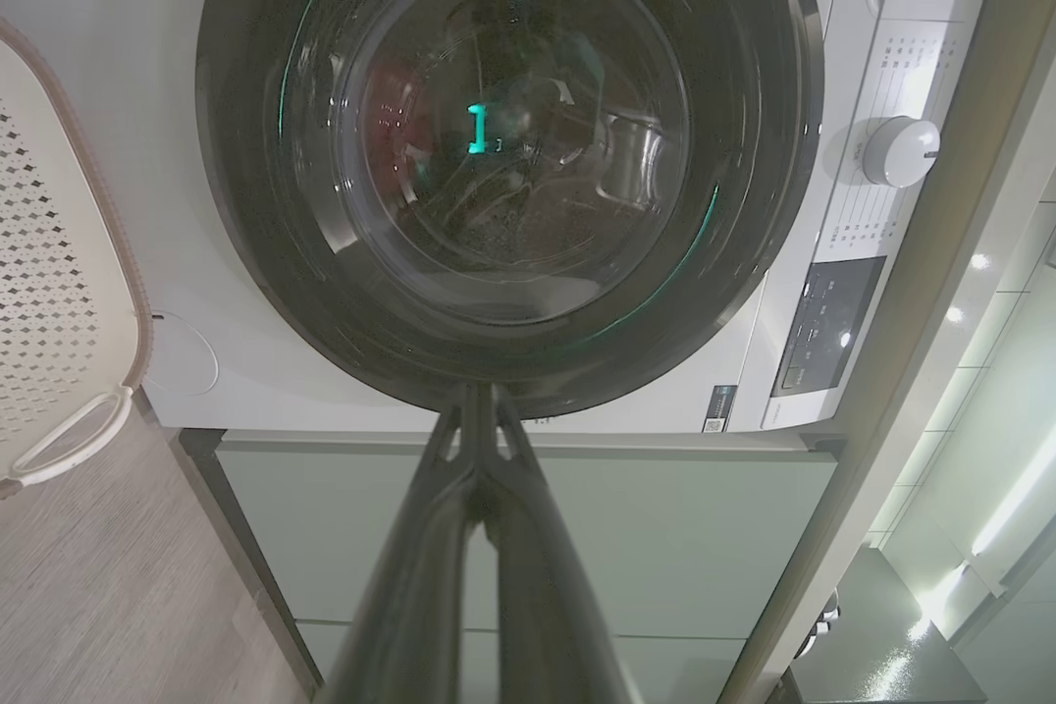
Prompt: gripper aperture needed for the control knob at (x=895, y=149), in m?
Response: 0.056

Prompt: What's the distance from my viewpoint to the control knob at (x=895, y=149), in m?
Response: 0.379

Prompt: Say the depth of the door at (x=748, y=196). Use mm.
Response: 389

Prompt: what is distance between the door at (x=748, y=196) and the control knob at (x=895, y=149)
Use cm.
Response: 12.4

